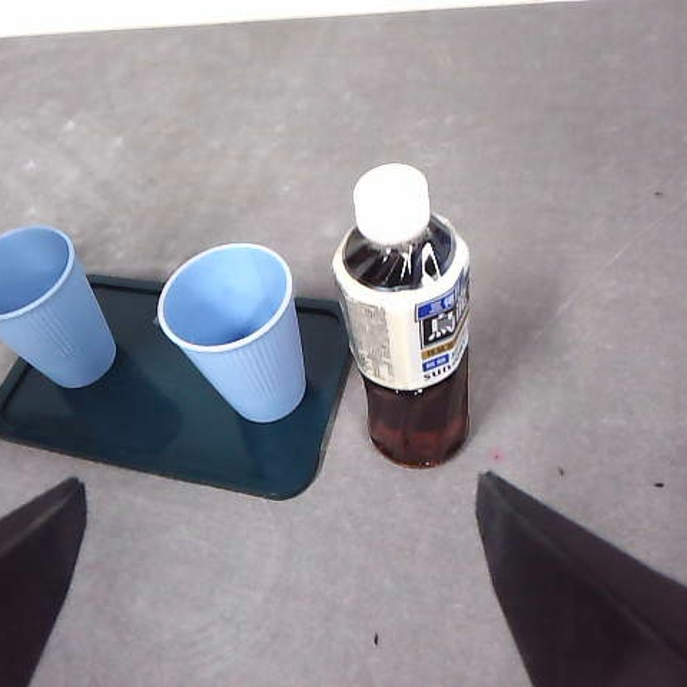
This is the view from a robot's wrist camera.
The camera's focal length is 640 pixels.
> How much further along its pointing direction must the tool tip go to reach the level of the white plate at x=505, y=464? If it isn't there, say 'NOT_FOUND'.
NOT_FOUND
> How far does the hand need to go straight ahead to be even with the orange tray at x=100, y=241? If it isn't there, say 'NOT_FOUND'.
NOT_FOUND
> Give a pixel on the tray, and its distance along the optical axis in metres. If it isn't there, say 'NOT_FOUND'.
x=85, y=415, 0.484 meters
